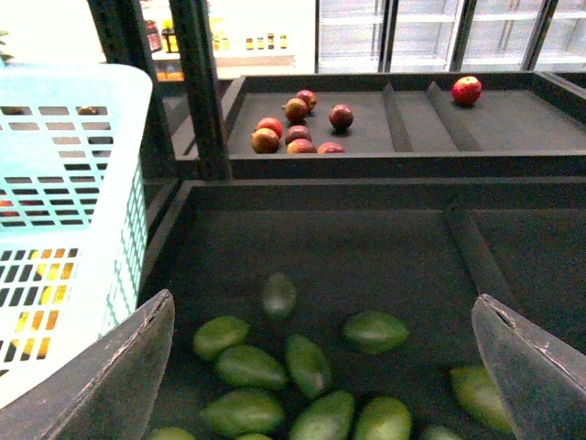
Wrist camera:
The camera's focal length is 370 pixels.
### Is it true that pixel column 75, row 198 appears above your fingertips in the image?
Yes.

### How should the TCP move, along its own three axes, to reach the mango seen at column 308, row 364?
0.4 inches right, 12.2 inches down, 9.1 inches forward.

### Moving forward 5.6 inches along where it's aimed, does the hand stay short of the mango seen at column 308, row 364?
Yes.

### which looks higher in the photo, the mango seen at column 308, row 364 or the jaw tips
The jaw tips.

